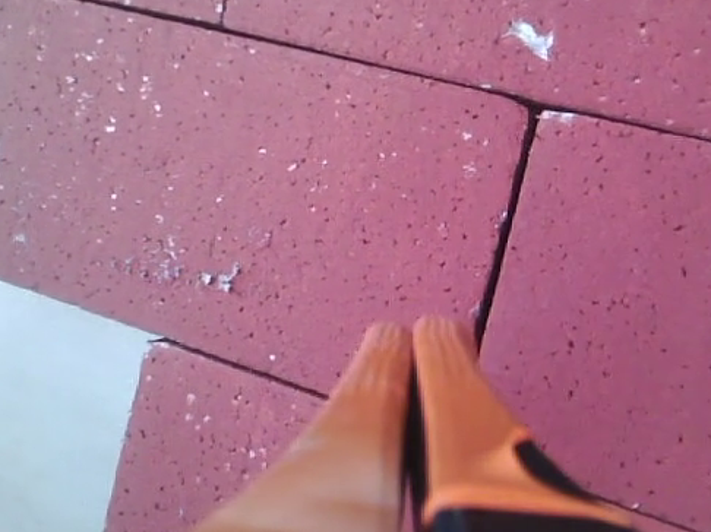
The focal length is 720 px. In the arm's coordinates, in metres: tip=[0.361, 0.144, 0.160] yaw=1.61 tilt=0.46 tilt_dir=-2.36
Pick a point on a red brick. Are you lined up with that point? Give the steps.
Red brick: at (689, 319)
Spot straight below the gripper: (532, 271)
Offset right in the image ≈ 0.050 m
Offset up in the image ≈ -0.012 m
Image right, in the arm's axes = (cos(yaw), sin(yaw)) = (cos(1.61), sin(1.61)) = (-0.039, 0.999)
Image up, in the arm's axes = (-sin(yaw), cos(yaw)) = (-0.999, -0.039)
Move = offset right · image right + offset up · image up = 0.050 · (-0.039, 0.999) + (-0.012) · (-0.999, -0.039) = (0.010, 0.050) m
Goal = tip + move = (0.361, 0.144) + (0.010, 0.050) = (0.371, 0.194) m
Distance to move = √(0.010² + 0.050²) = 0.051 m
Lined up (within 0.02 m)? 0.051 ≥ 0.02, so no
